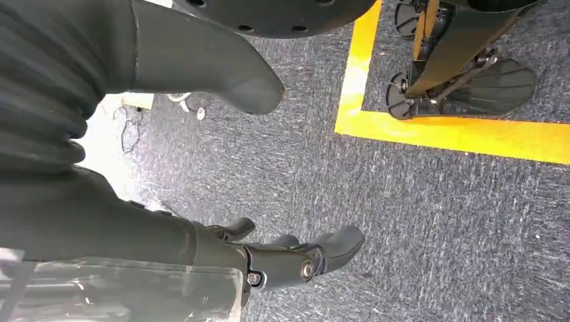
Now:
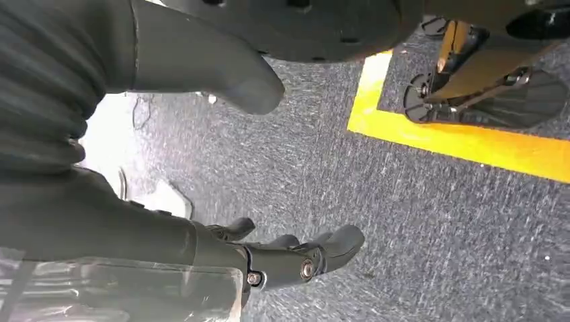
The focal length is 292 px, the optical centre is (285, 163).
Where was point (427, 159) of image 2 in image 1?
[414, 153]
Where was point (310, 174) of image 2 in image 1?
[301, 180]
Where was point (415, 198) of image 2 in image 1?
[405, 193]
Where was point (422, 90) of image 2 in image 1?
[402, 85]
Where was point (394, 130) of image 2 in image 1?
[380, 128]
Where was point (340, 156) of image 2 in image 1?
[330, 159]
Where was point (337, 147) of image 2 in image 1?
[326, 150]
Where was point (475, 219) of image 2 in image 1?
[465, 207]
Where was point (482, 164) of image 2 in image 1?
[466, 152]
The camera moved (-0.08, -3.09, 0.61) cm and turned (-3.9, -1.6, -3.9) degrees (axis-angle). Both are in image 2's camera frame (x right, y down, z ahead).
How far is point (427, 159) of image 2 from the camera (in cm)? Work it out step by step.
Match in image 1: (414, 153)
Lens distortion: small
Without the rotation = (414, 153) rotated by (3.9, 1.6, 3.9) degrees = (425, 142)
Shift in y = 142 − 159 = -17 px
Pixels from centre = 142 − 163 = -21 px
Depth = (focal length × move down − pixels from centre × move ahead) ÷ shift = (292 × (-3.09) − (-21) × 0.61) ÷ (-17) = (-902.28 − (-12.81)) ÷ (-17) = -889.47 ÷ (-17) = 52.3 cm
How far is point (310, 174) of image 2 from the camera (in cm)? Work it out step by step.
Match in image 1: (301, 180)
Lens distortion: small
Without the rotation = (301, 180) rotated by (3.9, 1.6, 3.9) degrees = (309, 161)
Shift in y = 161 − 174 = -13 px
Pixels from centre = 161 − 163 = -2 px
Depth = (focal length × move down − pixels from centre × move ahead) ÷ shift = (292 × (-3.09) − (-2) × 0.61) ÷ (-13) = (-902.28 − (-1.22)) ÷ (-13) = -901.06 ÷ (-13) = 69.3 cm
